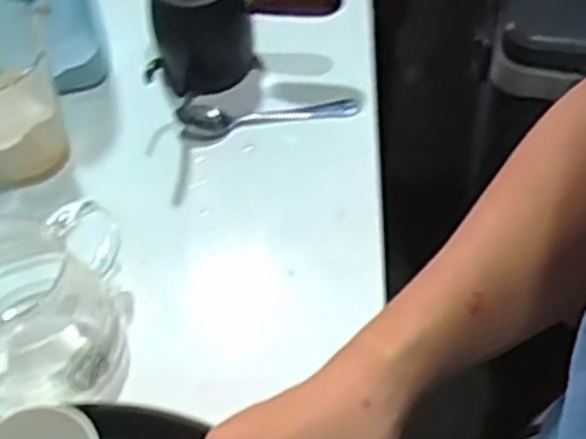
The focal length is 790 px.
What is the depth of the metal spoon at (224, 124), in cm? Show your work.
Opposite edges: (174, 114), (360, 111)
Physical size across the line of sight ≈ 14.2 cm
Size in pixels = √((360 − 174)² + (114 − 111)²) = 186 px
Distance from the camera = focal length × physical size ÷ size in pixels = 790 × 14.2 ÷ 186 = 60.3 cm
